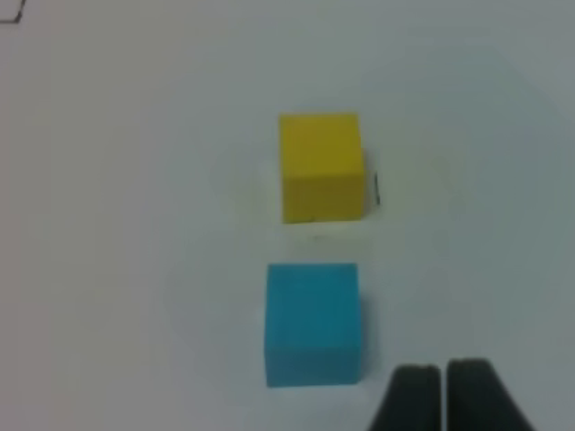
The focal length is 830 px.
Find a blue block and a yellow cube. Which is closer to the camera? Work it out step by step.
Blue block: pixel (314, 310), depth ≈ 34.2 cm
Yellow cube: pixel (319, 144), depth ≈ 39.5 cm
Depths: 34.2 < 39.5
Closer to the camera: blue block
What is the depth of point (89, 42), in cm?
47.8
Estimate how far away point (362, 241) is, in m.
0.41
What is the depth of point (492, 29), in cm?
51.5
